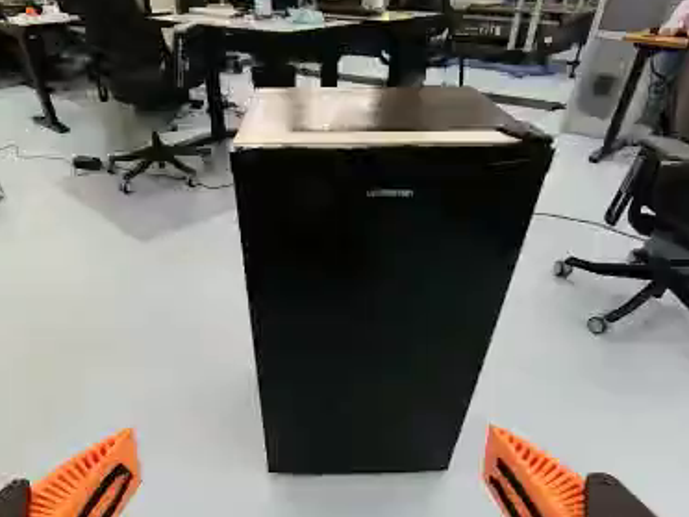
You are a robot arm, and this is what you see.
Determine whether the point at column 34, row 249 is positioned farther from the camera than the black fridge seen at column 393, row 295. Answer yes or no. Yes.
Hey, which is nearer the camera, the point at column 228, row 290 or the bench seen at column 393, row 17? The point at column 228, row 290.
I'd like to know the distance between the black fridge seen at column 393, row 295 and the bench seen at column 393, row 17. Roughly is fine. 2.2 meters.
Please tell me the depth of the point at column 615, row 384 as seen from the camera. Roughly is fine. 1.4 meters.
